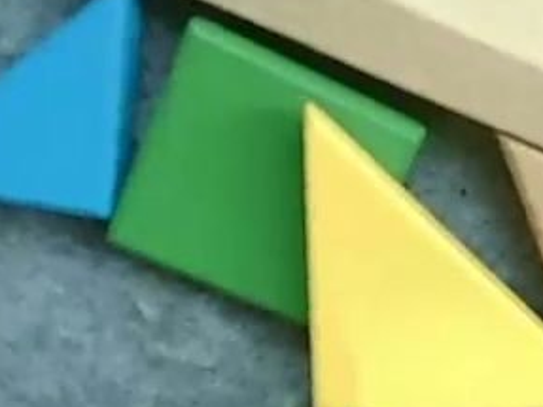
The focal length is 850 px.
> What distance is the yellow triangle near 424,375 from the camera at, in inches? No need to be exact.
5 in
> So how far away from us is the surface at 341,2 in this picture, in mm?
116 mm
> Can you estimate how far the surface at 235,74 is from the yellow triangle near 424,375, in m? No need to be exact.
0.05 m
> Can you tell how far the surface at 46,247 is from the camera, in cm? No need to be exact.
14 cm
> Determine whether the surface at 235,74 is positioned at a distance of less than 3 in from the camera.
No
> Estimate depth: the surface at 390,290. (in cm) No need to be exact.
12 cm
